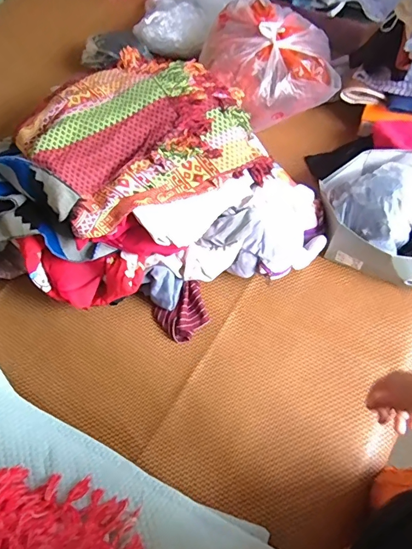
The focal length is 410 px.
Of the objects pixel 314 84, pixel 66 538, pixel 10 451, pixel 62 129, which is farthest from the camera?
pixel 314 84

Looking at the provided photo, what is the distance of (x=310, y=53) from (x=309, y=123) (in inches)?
6.94

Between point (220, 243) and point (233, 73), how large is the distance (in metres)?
0.497

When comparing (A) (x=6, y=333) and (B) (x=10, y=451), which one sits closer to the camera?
(B) (x=10, y=451)

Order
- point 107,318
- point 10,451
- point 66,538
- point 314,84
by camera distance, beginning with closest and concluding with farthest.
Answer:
point 66,538 < point 10,451 < point 107,318 < point 314,84

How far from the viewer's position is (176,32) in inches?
51.95

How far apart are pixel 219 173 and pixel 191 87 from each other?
219 mm

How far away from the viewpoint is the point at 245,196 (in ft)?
2.933

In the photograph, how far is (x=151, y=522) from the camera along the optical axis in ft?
2.115

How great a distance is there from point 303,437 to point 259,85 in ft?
2.795

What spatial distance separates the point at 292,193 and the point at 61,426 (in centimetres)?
69.9

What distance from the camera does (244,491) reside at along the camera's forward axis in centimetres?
79.2

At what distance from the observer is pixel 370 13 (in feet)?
7.362

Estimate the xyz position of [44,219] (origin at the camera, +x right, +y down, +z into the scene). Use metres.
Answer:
(-0.335, -0.113, 0.855)

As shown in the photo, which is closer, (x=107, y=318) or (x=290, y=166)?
(x=107, y=318)

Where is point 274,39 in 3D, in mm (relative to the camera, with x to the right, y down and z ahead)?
(179, -613, 1073)

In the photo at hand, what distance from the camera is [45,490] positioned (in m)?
0.659

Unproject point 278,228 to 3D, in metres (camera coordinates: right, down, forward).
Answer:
(0.164, -0.103, 0.931)

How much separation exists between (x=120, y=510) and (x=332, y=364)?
0.506 metres

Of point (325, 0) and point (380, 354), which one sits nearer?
point (380, 354)

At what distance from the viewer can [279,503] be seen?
77.4 cm

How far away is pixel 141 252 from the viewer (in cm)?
86.9

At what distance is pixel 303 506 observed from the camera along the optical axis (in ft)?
2.504
